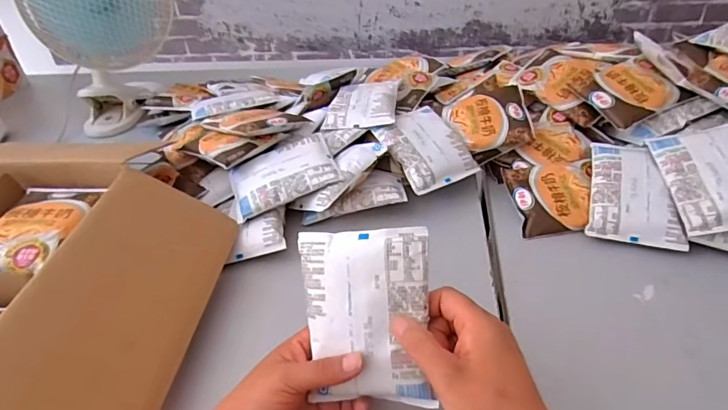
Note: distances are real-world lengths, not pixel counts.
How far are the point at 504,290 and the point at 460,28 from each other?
836mm

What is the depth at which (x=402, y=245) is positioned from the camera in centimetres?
33.1

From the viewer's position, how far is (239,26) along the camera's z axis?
45.34 inches

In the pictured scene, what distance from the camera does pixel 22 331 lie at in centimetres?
33.0

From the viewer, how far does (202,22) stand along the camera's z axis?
45.19 inches

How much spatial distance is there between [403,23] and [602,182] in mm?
748

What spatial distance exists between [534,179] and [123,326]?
469mm

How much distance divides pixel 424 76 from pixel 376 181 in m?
0.22

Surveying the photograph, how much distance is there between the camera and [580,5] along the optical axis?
108.6cm

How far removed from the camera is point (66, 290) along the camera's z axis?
36.6 centimetres

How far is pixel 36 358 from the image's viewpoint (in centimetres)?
33.0

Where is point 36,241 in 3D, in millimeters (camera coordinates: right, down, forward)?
(-295, 33, 417)

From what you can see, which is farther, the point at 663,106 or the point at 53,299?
the point at 663,106

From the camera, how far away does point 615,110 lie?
0.57 metres

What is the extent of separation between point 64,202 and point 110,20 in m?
0.41

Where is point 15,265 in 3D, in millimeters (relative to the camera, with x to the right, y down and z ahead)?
(-304, 52, 402)

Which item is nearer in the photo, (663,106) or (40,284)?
(40,284)

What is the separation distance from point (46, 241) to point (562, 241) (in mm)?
522

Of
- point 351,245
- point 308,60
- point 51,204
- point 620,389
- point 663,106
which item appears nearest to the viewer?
point 351,245

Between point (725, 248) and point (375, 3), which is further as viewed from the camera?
point (375, 3)

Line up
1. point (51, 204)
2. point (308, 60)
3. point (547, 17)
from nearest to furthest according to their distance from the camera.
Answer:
point (51, 204) → point (547, 17) → point (308, 60)

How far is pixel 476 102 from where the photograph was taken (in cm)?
62.3

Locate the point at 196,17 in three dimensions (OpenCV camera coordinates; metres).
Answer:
(-0.413, -0.463, 1.140)
